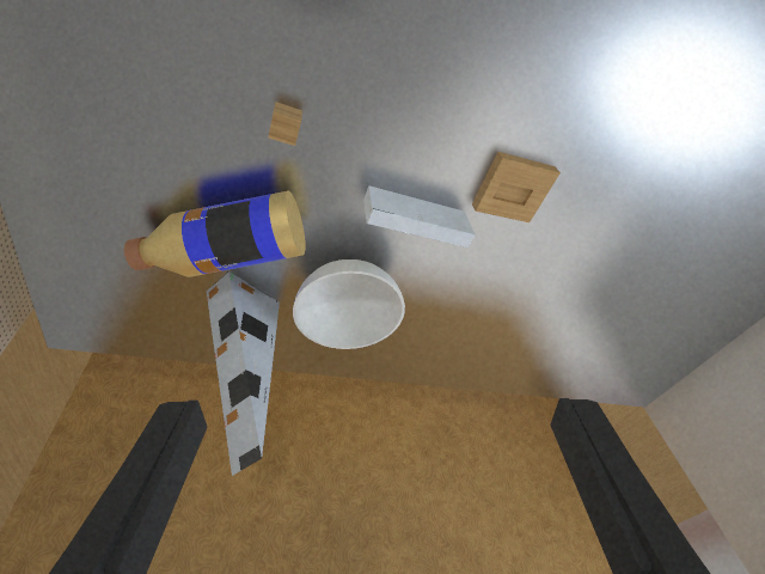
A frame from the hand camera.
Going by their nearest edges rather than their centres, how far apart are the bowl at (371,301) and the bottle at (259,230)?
27 mm.
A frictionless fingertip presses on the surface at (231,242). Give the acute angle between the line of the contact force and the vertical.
22°.
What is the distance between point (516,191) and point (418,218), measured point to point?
109 mm.
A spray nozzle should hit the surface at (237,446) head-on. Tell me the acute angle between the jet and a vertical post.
70°.
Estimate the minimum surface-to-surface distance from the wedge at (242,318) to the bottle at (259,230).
39 mm.
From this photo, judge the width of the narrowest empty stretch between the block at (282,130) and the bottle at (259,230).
44 mm.
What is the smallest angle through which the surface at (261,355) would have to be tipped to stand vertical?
0°.
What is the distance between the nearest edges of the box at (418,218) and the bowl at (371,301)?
50 mm.
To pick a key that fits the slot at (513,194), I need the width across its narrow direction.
18 mm.
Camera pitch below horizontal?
47°.
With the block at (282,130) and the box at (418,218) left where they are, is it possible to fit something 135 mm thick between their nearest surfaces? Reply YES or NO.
NO.
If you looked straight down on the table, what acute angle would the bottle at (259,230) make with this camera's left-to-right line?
9°.
